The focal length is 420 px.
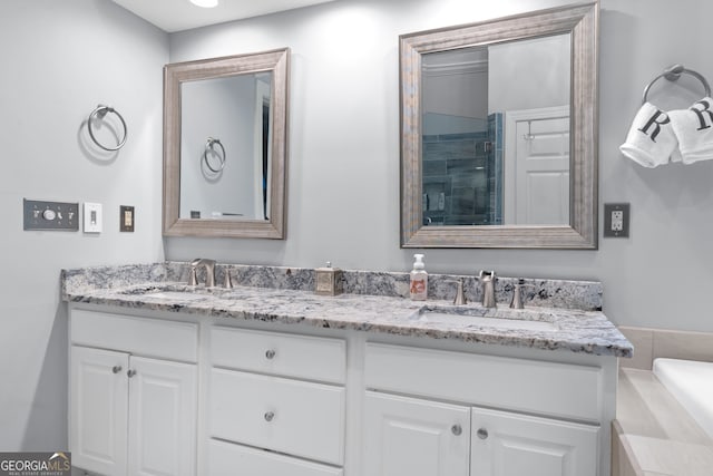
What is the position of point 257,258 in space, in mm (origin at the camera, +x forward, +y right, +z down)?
(2062, -488, 99)

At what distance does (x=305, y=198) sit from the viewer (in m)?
1.97

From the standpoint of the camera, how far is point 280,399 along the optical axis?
138 centimetres

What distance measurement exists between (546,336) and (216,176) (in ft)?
5.55

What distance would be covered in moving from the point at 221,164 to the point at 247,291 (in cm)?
68

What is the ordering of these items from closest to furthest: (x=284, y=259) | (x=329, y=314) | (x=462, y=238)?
1. (x=329, y=314)
2. (x=462, y=238)
3. (x=284, y=259)

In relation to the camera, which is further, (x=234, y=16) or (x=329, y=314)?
(x=234, y=16)

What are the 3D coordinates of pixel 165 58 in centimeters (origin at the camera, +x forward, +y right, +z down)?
(224, -103, -96)

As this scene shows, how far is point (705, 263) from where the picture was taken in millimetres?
1427

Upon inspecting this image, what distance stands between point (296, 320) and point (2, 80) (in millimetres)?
1423

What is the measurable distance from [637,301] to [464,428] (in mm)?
835

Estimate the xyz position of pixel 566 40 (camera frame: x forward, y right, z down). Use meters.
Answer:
(1.55, 0.78, -0.73)

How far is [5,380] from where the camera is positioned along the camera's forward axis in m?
1.58

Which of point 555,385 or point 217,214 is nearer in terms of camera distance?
point 555,385

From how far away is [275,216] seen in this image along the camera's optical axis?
1.99m

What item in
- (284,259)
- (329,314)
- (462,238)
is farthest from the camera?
(284,259)

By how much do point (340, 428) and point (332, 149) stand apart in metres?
1.18

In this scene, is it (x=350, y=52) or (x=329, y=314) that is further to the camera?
(x=350, y=52)

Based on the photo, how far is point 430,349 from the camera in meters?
1.23

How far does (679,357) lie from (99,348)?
2166 millimetres

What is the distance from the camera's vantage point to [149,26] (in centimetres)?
214

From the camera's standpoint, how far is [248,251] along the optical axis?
208 centimetres

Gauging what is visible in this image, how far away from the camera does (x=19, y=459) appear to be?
164 centimetres
